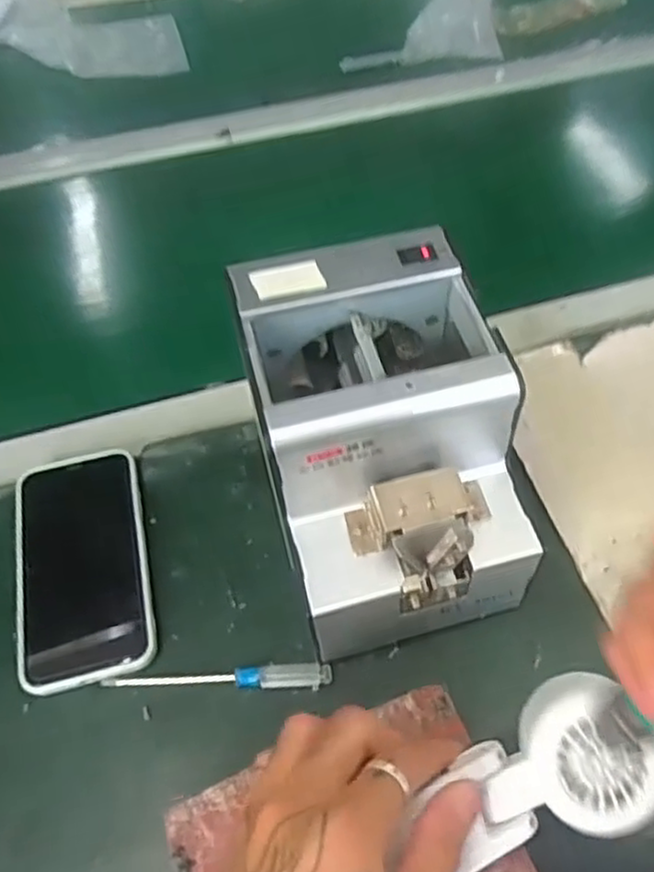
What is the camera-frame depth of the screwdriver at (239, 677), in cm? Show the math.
Opposite edges: (103, 680), (332, 680)
Physical size parallel to the image plane ≈ 12.7 cm
Apparent size = 332 - 103 = 229 px
Focal length ≈ 720 px
Depth = focal length · physical size / apparent size = 720 · 12.7 / 229 = 39.9 cm
